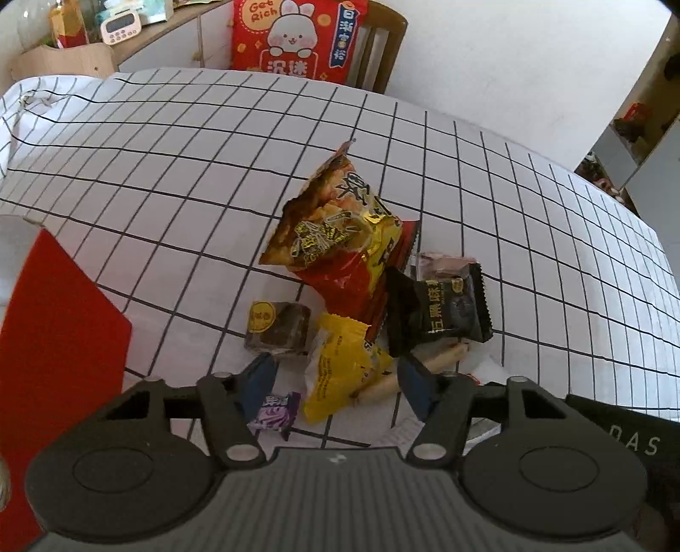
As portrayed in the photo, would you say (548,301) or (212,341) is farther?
(548,301)

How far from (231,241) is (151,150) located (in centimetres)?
15.0

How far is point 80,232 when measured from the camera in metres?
0.202

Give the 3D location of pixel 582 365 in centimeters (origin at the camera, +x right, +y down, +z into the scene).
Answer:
(21.4, 7.1, 21.2)

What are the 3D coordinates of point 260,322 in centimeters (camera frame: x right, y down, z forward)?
(-4.3, 2.0, 17.1)

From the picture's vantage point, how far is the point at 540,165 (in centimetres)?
34.0

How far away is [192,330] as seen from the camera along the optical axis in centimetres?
18.4

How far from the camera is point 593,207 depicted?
0.326 m

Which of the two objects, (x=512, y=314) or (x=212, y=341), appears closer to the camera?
(x=212, y=341)

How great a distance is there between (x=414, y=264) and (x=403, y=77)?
871 millimetres

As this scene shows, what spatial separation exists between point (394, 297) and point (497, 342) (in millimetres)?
90

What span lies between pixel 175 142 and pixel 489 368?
336 mm

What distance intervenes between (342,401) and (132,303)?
152mm

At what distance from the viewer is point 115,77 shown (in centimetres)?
30.9

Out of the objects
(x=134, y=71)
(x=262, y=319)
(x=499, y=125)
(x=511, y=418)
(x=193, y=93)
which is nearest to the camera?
(x=511, y=418)

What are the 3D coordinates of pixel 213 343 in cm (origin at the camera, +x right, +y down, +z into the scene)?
(-7.6, 3.6, 18.3)

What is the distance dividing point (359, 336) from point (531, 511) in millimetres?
120

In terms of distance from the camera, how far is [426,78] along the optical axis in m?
0.806

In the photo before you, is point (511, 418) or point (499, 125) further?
point (499, 125)

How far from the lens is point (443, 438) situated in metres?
0.064

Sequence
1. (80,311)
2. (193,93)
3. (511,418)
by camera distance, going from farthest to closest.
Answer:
1. (193,93)
2. (80,311)
3. (511,418)

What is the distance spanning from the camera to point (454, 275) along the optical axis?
0.205 meters

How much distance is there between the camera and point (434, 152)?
30.3 cm
